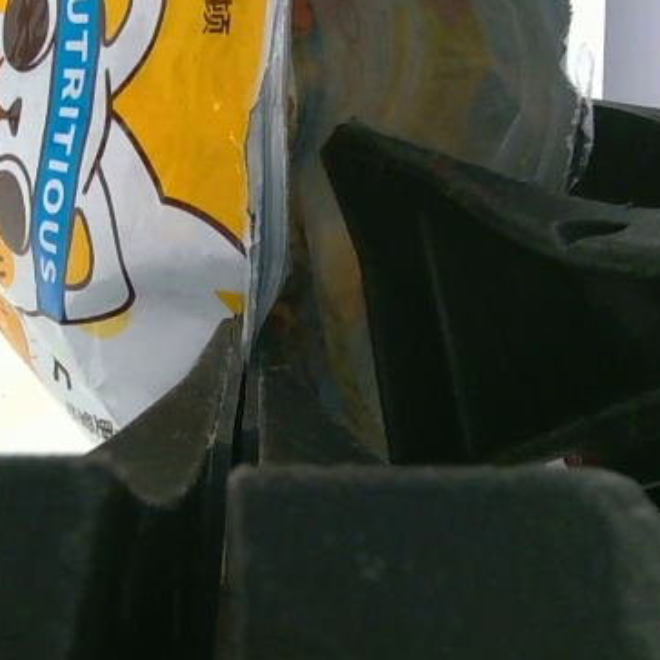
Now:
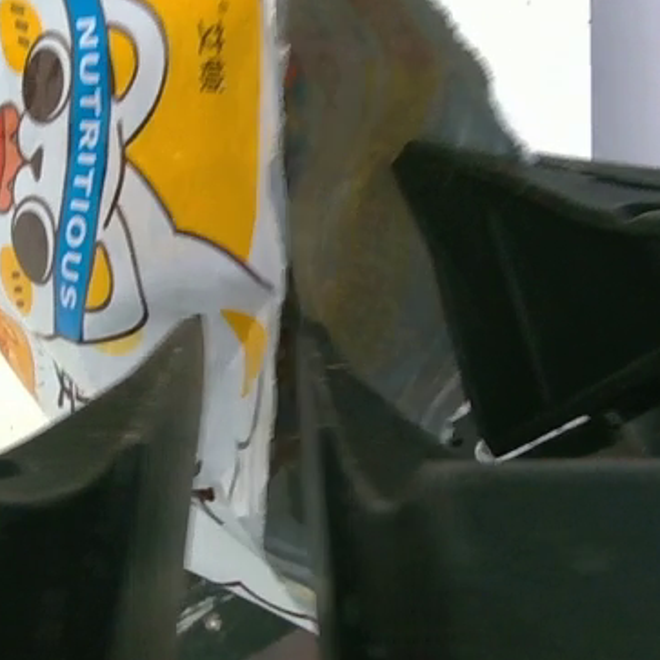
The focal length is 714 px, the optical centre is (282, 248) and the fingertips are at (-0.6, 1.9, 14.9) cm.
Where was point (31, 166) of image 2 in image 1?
[9, 120]
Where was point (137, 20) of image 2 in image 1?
out of view
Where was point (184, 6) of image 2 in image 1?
out of view
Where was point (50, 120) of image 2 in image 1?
[31, 67]
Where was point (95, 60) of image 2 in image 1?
out of view
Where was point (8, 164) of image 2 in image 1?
out of view
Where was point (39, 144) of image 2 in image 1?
[18, 95]
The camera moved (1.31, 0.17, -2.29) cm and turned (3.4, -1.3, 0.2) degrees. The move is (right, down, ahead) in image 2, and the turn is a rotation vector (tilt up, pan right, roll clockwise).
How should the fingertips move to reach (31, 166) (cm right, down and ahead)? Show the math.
Same point in image 1: (9, 120)
Lens distortion: small
Without the rotation = (9, 120) rotated by (-3.4, 1.3, -0.2) degrees = (29, 165)
Disparity in x = 29 - 31 = -2 px, too small to triangulate
Depth by eye ≈ 18.5 cm
Right of the camera = (x - centre x) * depth / focal length = (31 - 282) * 18.5 / 714 = -6.5 cm
Down from the camera = (y - centre y) * depth / focal length = (166 - 248) * 18.5 / 714 = -2.1 cm
Offset = (right, down, depth) - fingertips = (-6.5, -2.1, 18.5) - (-0.6, 1.9, 14.9) = (-5.9, -4.0, 3.6) cm
Would closing now pinch that exact spot? no
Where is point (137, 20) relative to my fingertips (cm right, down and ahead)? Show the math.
Same point in image 1: out of view, so can't triangulate
Depth by eye ≈ 14.9 cm
Right of the camera = (x - centre x) * depth / focal length = (137 - 282) * 14.9 / 714 = -3.0 cm
Down from the camera = (y - centre y) * depth / focal length = (20 - 248) * 14.9 / 714 = -4.8 cm
Offset = (right, down, depth) - fingertips = (-3.0, -4.8, 14.9) - (-0.6, 1.9, 14.9) = (-2.4, -6.7, 0.0) cm
Would closing now pinch that exact spot? no
